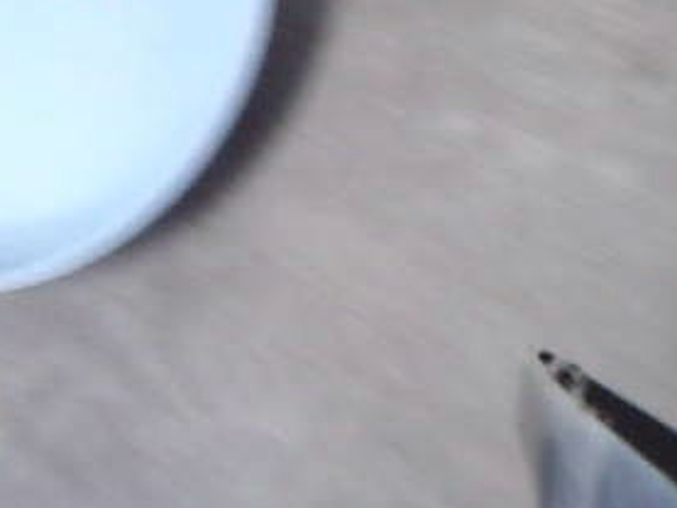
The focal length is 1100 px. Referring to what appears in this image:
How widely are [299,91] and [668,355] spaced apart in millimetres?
136

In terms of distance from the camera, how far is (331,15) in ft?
1.16

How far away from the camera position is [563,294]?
31.3 cm

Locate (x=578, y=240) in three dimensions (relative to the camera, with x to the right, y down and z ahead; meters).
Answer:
(0.067, -0.004, 0.315)

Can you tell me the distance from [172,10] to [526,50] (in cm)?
12.2

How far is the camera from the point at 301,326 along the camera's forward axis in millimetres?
335

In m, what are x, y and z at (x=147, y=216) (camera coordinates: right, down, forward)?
(-0.058, -0.011, 0.330)

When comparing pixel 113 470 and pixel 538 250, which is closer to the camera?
pixel 538 250

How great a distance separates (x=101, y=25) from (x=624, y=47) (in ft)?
0.58

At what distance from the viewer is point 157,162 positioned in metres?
0.36

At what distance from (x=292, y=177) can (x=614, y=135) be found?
98 millimetres

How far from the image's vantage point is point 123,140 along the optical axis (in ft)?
1.20

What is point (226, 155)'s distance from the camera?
35.5 centimetres

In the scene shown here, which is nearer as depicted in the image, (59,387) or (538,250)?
(538,250)

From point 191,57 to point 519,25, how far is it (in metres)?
0.11

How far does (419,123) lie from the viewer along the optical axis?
0.34 metres

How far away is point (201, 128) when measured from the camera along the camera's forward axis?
345 mm

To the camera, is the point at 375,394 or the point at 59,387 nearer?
the point at 375,394

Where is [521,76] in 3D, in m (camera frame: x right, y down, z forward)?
(0.055, -0.053, 0.330)

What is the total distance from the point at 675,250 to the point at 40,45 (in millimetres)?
225

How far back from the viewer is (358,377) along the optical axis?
326 millimetres
